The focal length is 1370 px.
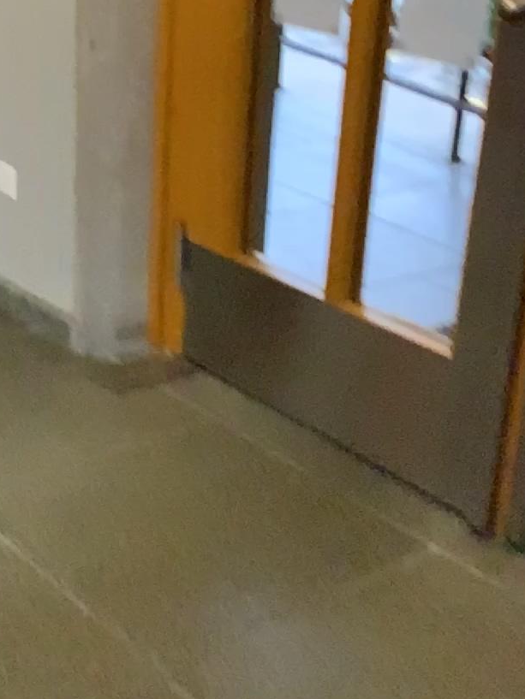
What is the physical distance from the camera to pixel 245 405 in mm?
3246

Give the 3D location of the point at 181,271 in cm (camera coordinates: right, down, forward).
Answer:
(-20, -19, 335)

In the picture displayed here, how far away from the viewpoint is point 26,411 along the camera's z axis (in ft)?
10.3

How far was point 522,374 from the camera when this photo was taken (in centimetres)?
259

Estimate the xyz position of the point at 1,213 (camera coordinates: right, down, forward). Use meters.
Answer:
(-0.71, -0.37, 3.68)

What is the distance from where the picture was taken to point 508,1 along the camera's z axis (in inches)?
95.9

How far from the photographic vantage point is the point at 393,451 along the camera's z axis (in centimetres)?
290

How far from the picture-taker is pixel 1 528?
2632 millimetres

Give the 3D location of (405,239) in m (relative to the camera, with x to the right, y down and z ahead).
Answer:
(0.44, -0.34, 4.27)

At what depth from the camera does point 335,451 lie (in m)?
3.03

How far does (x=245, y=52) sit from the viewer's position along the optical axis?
3.02m

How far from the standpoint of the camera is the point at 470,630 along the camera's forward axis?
95.5 inches
